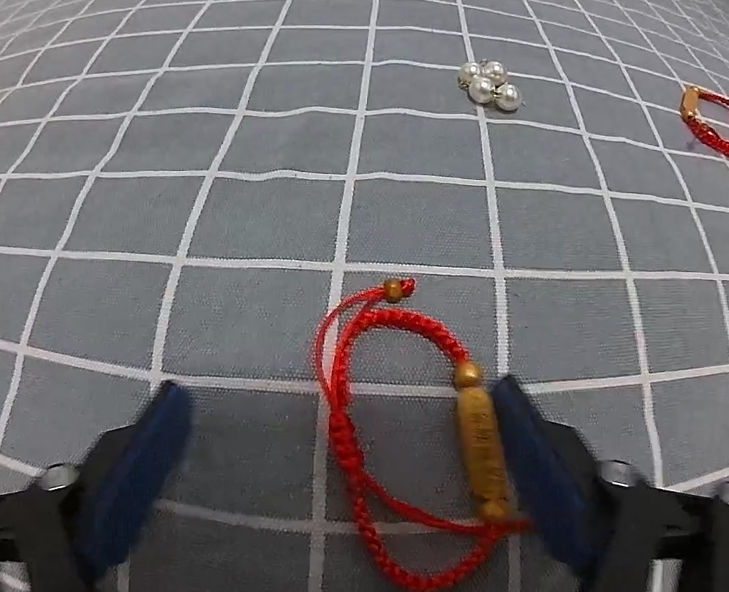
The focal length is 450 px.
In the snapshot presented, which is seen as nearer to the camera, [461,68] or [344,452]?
[344,452]

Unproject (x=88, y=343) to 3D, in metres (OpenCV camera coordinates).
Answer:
(-0.081, 0.015, 0.115)

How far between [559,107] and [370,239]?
0.12 metres

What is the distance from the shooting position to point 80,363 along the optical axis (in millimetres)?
112

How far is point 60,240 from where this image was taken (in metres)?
0.13

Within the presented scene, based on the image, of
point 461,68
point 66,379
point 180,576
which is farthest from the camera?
point 461,68

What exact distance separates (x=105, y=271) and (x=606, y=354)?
160 millimetres

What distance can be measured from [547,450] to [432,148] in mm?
116

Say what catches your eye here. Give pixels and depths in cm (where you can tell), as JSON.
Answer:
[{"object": "red cord bracelet", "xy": [414, 435]}, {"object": "bed", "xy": [122, 120], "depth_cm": 16.1}]

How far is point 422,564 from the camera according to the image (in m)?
0.09

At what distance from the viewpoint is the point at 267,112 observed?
0.543ft

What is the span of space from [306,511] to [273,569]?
0.02m

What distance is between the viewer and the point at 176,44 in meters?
0.19

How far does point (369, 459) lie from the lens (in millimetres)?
107

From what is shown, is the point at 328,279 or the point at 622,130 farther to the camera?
the point at 622,130

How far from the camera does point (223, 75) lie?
17.7 cm

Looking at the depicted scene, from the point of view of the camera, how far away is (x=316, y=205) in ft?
0.47

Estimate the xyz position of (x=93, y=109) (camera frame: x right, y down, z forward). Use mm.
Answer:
(-123, -84, 164)
